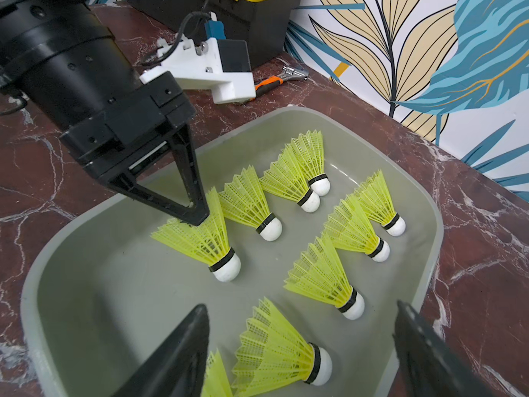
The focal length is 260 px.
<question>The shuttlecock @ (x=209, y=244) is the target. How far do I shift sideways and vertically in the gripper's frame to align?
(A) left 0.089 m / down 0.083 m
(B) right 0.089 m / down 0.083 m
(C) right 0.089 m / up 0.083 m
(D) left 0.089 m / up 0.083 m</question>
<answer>(A)</answer>
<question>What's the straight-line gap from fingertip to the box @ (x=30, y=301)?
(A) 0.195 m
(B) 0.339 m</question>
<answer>(A)</answer>
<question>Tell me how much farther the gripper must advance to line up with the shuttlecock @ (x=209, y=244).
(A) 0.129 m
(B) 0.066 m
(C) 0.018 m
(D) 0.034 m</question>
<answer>(A)</answer>
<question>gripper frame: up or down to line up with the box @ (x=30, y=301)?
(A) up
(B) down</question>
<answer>(B)</answer>
